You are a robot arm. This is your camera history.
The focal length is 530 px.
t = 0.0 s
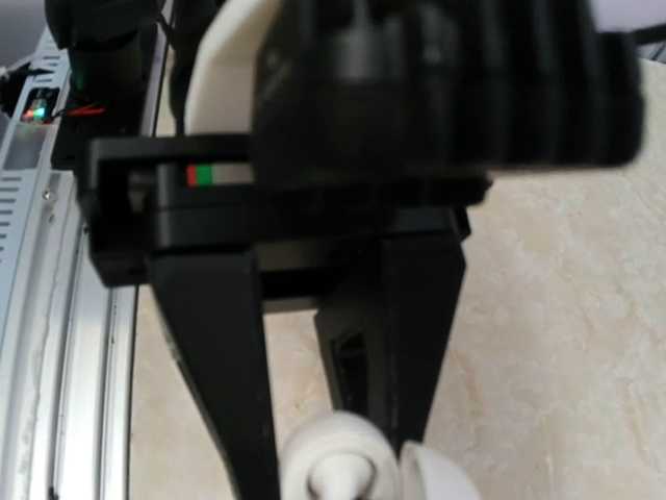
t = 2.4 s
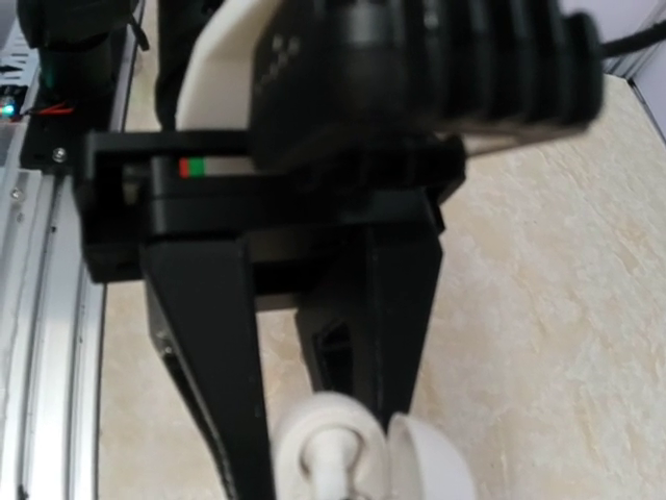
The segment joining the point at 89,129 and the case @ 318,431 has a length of 40.2cm.
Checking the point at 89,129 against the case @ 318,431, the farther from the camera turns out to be the point at 89,129.
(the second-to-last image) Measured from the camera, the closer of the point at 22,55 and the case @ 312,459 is the case @ 312,459.
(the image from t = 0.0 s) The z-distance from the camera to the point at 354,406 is 14.1cm.
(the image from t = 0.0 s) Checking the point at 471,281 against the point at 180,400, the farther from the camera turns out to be the point at 471,281.
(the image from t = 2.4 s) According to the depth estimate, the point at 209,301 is 10.5cm from the camera.
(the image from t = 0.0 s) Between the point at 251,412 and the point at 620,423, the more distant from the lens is the point at 620,423.
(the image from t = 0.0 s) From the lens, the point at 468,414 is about 36.0cm away.
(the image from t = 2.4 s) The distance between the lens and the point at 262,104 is 7.2cm.
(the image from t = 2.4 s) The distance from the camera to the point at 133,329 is 35.4cm.
